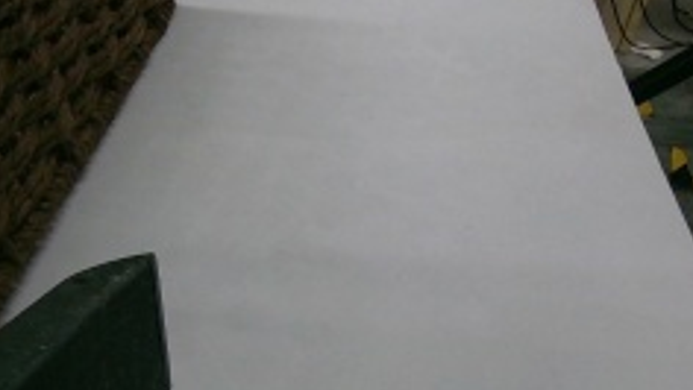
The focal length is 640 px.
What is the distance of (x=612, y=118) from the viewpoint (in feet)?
0.896

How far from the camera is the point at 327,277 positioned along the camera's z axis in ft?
0.666

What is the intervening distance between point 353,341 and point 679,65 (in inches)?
43.25

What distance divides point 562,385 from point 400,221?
78 mm

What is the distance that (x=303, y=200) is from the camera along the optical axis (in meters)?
0.230

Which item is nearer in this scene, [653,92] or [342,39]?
[342,39]

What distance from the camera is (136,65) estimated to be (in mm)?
282

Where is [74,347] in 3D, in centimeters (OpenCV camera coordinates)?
(-3.0, 1.7, 7.1)

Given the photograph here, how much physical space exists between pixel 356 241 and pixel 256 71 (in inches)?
4.50

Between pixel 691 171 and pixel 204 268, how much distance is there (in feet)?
4.344

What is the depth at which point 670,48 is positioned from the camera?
1.515 meters

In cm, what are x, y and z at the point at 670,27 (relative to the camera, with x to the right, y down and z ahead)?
(81.8, -42.2, 157.3)

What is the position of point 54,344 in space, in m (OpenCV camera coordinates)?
(-0.031, 0.016, 0.069)

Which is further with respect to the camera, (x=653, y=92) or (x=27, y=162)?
(x=653, y=92)

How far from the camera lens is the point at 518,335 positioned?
0.609 feet

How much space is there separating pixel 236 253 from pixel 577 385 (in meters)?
0.112

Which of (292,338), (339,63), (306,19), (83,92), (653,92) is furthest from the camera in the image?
(653,92)

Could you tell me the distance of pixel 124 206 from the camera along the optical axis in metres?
0.225

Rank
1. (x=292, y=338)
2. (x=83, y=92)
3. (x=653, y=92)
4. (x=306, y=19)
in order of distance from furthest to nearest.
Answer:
1. (x=653, y=92)
2. (x=306, y=19)
3. (x=83, y=92)
4. (x=292, y=338)

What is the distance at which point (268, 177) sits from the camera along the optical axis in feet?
0.783

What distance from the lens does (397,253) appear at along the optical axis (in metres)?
0.211

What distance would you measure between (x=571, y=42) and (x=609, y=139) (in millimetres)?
82

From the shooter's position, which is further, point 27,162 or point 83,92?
point 83,92
